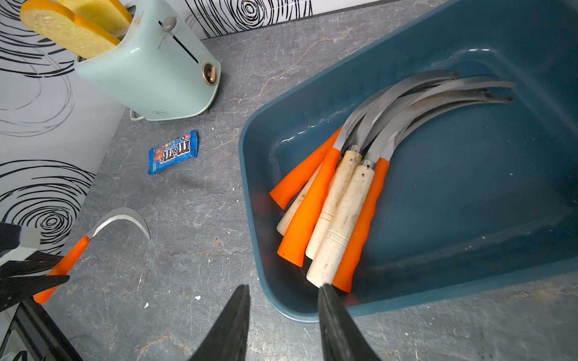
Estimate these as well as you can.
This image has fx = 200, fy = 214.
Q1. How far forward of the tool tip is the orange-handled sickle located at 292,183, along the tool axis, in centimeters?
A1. roughly 19.1 cm

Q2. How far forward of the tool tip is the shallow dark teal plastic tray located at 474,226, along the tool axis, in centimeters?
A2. roughly 10.6 cm

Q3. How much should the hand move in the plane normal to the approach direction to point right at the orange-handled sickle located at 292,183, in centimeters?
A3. 0.9 cm right, then 4.4 cm down

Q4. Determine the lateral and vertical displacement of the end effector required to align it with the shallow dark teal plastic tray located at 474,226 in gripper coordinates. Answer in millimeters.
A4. 196 mm right, then 45 mm down

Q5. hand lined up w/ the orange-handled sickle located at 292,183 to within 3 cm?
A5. no

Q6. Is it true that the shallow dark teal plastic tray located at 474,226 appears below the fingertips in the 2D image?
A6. no

